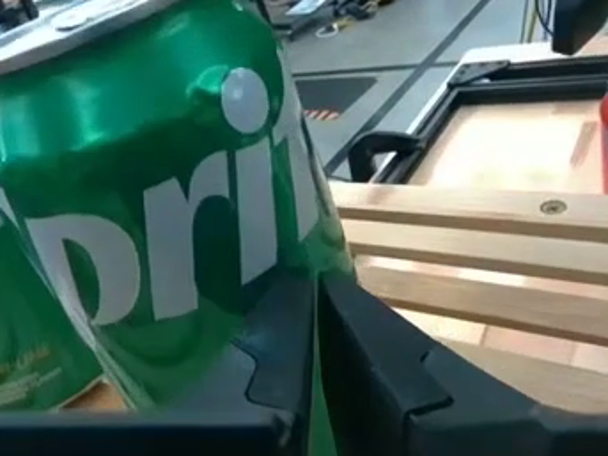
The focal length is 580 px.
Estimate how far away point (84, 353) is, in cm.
19.1
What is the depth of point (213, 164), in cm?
9.6
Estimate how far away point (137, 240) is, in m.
0.098
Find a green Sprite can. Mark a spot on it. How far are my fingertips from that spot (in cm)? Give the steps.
Where the fingertips would meet: pixel (315, 293), depth ≈ 11.0 cm
Green Sprite can: pixel (140, 144), depth ≈ 9.2 cm
Ahead = object depth - fingertip depth = 9.2 - 11.0 = -1.8 cm
Right of the fingertips ≈ -2.9 cm
Down from the fingertips ≈ -2.7 cm
Straight-line distance = sqrt(ahead^2 + right^2 + down^2) = sqrt((-1.8)^2 + (-2.9)^2 + (-2.7)^2) = 4.4 cm
